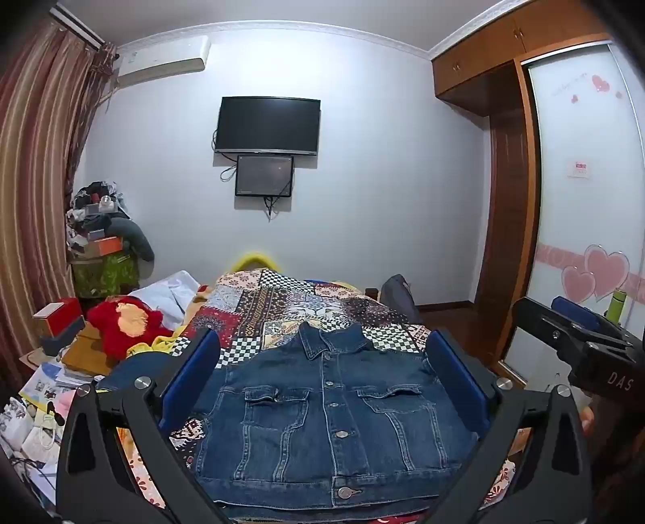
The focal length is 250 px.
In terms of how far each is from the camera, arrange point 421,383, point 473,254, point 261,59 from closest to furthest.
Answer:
point 421,383
point 261,59
point 473,254

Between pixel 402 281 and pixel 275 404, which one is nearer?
pixel 275 404

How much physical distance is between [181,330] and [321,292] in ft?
1.987

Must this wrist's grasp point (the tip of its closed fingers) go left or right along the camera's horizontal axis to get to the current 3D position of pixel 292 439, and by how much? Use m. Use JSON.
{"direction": "left", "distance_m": 0.044}

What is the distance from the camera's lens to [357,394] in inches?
17.58

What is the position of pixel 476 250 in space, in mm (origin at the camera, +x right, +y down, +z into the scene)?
(1581, -98, 2202)

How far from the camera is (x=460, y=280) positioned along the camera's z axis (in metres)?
2.248

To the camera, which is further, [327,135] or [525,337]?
[327,135]

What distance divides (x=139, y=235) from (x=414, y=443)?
196.9 centimetres

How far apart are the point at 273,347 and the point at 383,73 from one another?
2181 millimetres

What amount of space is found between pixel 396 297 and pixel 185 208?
1.776m

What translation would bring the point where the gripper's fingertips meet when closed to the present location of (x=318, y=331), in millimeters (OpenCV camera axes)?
(-13, 163, 530)

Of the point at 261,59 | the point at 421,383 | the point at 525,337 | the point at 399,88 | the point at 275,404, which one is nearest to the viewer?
the point at 275,404

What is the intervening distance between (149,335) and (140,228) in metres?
1.398

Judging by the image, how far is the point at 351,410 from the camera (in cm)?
36.6

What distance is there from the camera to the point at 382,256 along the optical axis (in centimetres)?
201.5

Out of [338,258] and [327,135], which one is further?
[338,258]

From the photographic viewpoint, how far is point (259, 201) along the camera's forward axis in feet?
5.703

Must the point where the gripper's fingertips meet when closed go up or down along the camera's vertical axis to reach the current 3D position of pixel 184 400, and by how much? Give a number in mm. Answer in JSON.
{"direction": "down", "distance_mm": 20}

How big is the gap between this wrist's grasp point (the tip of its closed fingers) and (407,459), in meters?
0.280

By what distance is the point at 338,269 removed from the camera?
197.1 cm

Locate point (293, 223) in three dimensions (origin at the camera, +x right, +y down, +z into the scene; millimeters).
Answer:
(-220, -269, 1824)

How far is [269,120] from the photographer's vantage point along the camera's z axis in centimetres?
154.4

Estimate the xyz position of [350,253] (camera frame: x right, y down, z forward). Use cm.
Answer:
(21.6, -4.7, 195.7)

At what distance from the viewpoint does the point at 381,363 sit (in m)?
0.583

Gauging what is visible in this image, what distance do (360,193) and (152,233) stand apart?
66.42 inches

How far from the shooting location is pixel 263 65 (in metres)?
1.463
